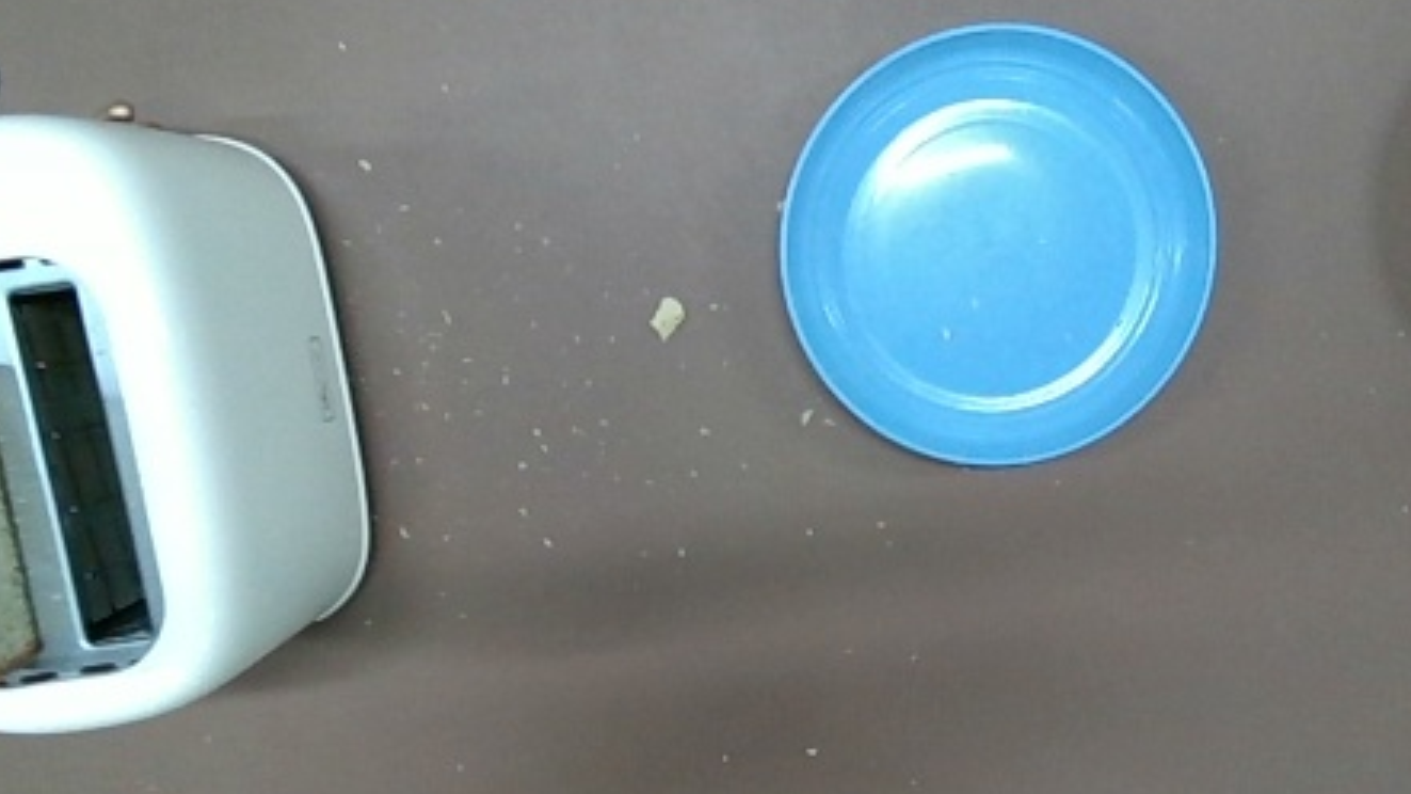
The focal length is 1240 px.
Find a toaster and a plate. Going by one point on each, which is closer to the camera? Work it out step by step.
Toaster: at (123, 270), depth: about 42.6 cm
Plate: at (999, 219), depth: about 57.4 cm
Depths: 42.6 < 57.4
Closer to the camera: toaster
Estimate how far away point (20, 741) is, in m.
0.61
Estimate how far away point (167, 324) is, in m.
0.43
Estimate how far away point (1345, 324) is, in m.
0.59
